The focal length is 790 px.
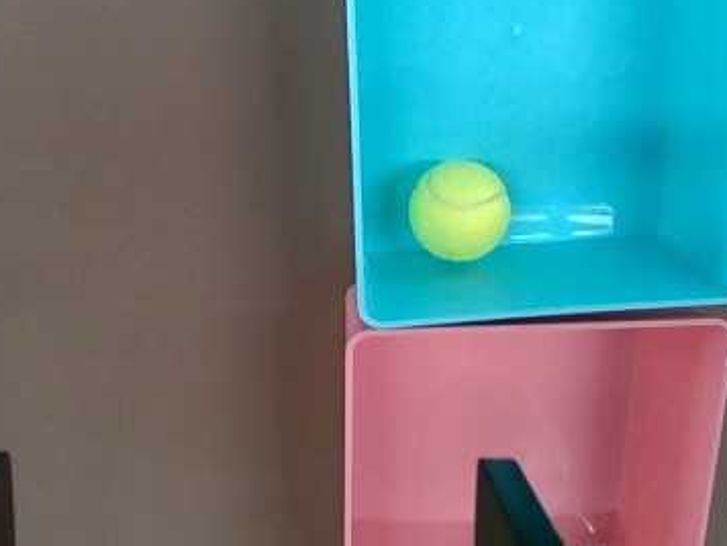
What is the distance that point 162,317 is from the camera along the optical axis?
0.562 meters

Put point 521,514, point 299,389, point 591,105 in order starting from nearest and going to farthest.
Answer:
point 521,514, point 591,105, point 299,389

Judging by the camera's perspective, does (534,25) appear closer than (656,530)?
Yes

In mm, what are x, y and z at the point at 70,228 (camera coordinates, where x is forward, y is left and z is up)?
(531, 202, 31)

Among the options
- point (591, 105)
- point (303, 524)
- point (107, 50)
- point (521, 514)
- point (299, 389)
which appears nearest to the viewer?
point (521, 514)

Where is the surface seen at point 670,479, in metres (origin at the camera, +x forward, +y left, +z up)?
(0.595, -0.217, -0.145)

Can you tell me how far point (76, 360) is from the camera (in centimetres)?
56.6

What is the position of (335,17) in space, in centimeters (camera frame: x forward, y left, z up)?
(50.2, 1.8, 16.6)

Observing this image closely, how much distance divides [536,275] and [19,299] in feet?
1.164

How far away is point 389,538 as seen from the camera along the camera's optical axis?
64.6 centimetres

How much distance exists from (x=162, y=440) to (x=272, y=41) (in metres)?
0.305

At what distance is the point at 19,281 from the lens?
0.540 m

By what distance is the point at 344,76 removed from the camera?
0.517 m

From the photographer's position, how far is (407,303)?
49.8 cm

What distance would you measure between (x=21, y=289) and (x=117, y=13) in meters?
0.205

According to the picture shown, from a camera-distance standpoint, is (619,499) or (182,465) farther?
(619,499)

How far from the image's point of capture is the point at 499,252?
562 millimetres

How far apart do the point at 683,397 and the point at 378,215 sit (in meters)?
0.243

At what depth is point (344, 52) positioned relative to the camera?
511 millimetres

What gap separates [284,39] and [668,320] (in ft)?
0.973

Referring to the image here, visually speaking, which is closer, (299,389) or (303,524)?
(299,389)

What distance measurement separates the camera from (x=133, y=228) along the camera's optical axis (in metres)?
0.536

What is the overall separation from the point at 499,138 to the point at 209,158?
0.652ft
